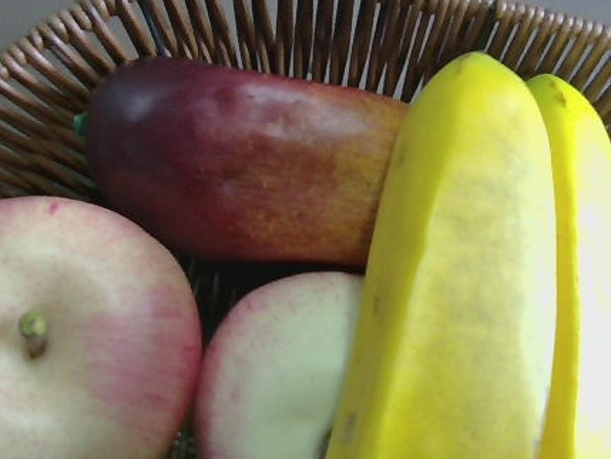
1. Checking: how far is the spot at pixel (539, 81) from my camera right now? Report lengths in mm.
Approximately 174 millimeters.
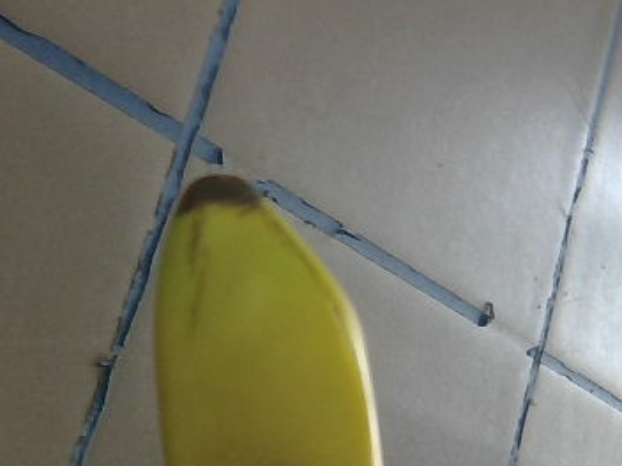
2. Checking: how far is the spot at pixel (400, 45) from my camera right now? Report lengths in mm.
Approximately 503 millimeters.
